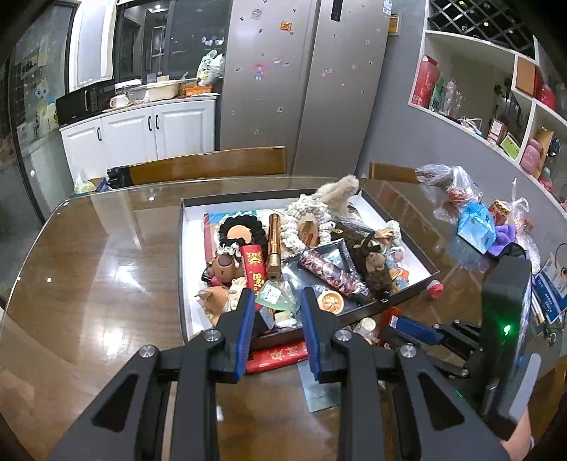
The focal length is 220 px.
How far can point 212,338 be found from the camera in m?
0.073

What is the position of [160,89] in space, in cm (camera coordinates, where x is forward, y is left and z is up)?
(110.5, 82.6, 104.5)

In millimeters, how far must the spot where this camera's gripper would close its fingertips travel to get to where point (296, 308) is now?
69

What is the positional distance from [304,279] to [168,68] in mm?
2027

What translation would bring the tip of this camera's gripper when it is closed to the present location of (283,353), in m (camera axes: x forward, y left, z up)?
(0.049, -0.005, -0.071)

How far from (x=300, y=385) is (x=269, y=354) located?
44 millimetres

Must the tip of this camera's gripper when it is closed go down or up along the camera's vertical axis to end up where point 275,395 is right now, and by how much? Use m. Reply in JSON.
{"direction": "down", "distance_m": 0.109}

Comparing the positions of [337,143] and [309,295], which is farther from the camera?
[337,143]

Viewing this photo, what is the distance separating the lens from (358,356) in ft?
0.207

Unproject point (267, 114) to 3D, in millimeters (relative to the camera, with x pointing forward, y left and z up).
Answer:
(1032, 54, 657)

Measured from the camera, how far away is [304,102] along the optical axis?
1.019 metres

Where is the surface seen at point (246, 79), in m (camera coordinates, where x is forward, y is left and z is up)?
(0.871, 0.156, 0.784)

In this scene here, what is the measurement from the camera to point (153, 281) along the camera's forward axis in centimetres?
23.1

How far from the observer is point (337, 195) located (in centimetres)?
27.6

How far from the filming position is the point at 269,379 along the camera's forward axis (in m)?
0.172

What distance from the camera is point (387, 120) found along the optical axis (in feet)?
3.501

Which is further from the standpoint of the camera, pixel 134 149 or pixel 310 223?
pixel 134 149

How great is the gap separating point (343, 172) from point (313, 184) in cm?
106.8

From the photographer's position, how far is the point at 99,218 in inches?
11.59

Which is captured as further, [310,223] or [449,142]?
[449,142]

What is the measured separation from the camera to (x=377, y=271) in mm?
196

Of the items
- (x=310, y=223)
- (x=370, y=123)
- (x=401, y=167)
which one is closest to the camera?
(x=310, y=223)

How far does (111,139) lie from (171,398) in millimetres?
1739

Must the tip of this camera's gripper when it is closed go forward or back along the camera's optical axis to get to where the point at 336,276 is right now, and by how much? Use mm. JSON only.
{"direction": "forward", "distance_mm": 62}

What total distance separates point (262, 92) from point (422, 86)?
867 mm

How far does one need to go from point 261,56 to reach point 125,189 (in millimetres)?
925

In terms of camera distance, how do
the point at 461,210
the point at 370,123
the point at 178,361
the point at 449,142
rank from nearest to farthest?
the point at 178,361 < the point at 461,210 < the point at 449,142 < the point at 370,123
